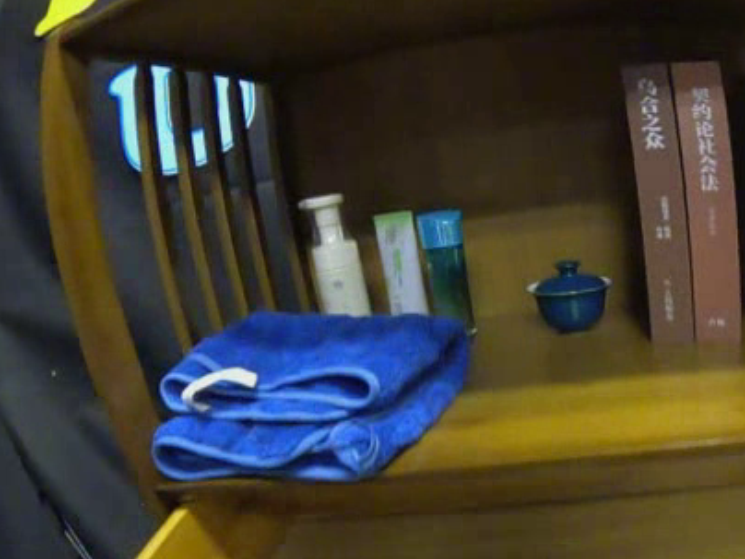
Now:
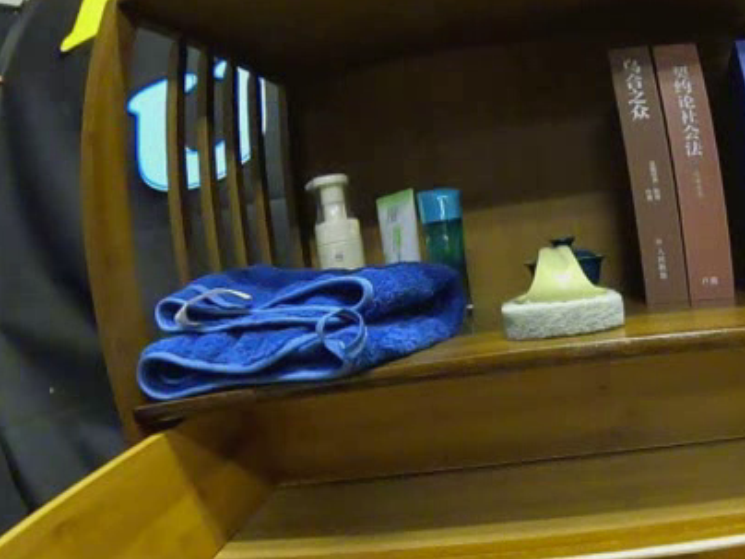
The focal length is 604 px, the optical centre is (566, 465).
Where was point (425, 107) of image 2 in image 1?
[422, 106]
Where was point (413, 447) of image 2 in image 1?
[424, 489]
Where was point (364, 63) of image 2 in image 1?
[354, 56]
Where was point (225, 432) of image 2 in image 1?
[243, 495]
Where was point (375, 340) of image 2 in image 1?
[385, 439]
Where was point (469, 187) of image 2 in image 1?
[470, 199]
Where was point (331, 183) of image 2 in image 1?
[325, 204]
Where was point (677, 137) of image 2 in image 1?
[692, 169]
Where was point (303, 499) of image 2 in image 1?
[321, 536]
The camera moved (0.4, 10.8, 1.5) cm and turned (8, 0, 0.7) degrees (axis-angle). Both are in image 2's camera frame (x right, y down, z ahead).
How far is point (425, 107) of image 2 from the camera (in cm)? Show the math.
Match in image 1: (422, 106)
Lens distortion: too large to triangulate
Estimated depth ≈ 55.2 cm
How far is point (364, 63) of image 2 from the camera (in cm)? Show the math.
Match in image 1: (354, 56)
Lens distortion: too large to triangulate
Estimated depth ≈ 52.3 cm
